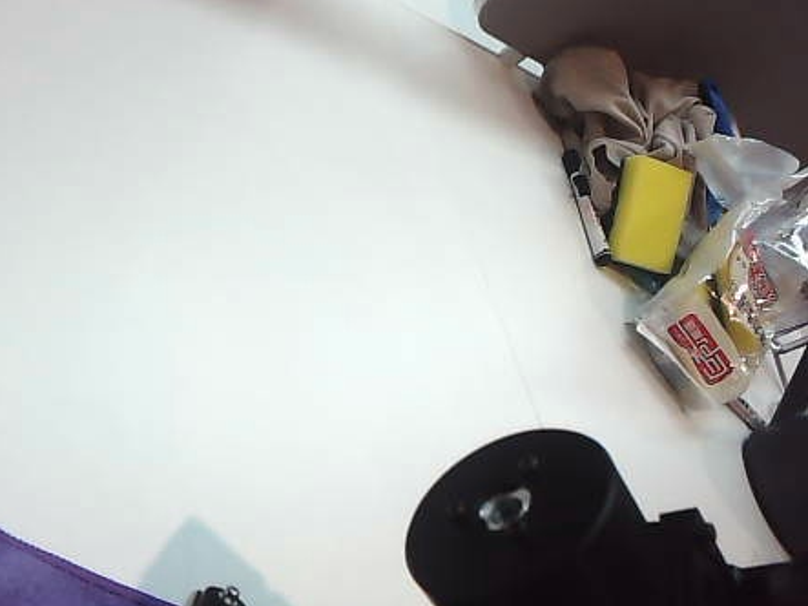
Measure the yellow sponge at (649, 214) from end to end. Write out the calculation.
Real size ≈ 10.5 cm
Edge pixels: (639, 266), (660, 161)
Size in the image = √((660 - 639)² + (266 - 161)²) = 107 px
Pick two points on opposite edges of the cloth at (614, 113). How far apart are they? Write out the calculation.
Real size ≈ 13.9 cm
Edge pixels: (566, 141), (672, 81)
Size in the image = √((672 - 566)² + (141 - 81)²) = 122 px
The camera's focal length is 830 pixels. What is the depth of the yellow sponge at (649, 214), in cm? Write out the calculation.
Distance from the camera = focal length · real size / size in the image = 830 · 10.5 / 107 = 81.4 cm
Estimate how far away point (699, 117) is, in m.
0.888
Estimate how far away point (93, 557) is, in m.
0.329
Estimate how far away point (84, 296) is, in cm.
38.1
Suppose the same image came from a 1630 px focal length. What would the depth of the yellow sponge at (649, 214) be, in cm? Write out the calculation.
Distance from the camera = focal length · real size / size in the image = 1630 · 10.5 / 107 = 160.0 cm
